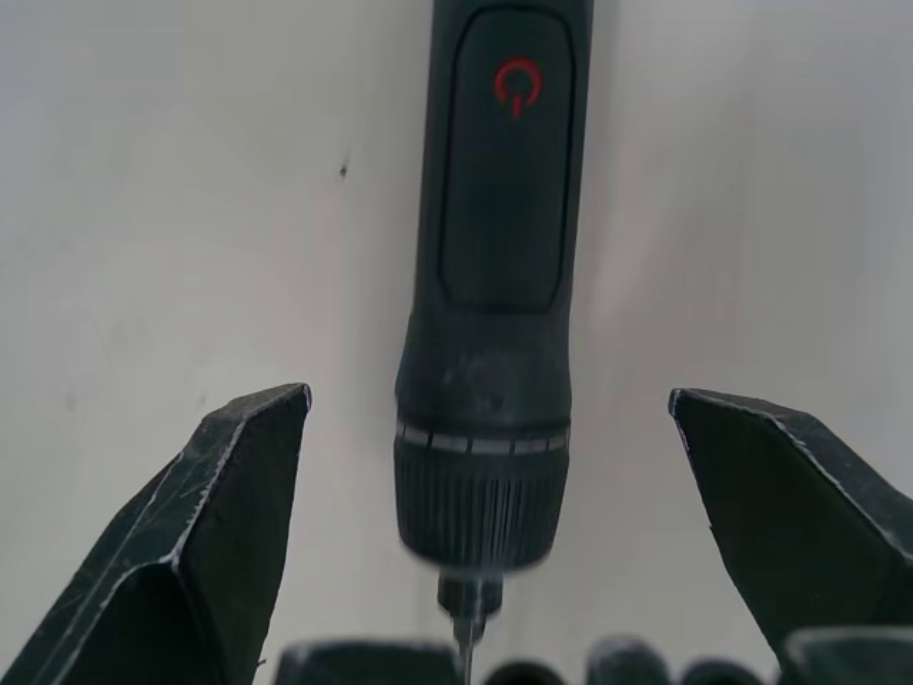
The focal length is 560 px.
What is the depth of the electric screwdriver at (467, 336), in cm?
10.8
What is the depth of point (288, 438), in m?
0.095
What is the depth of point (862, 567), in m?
0.061
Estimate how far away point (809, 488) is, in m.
0.069
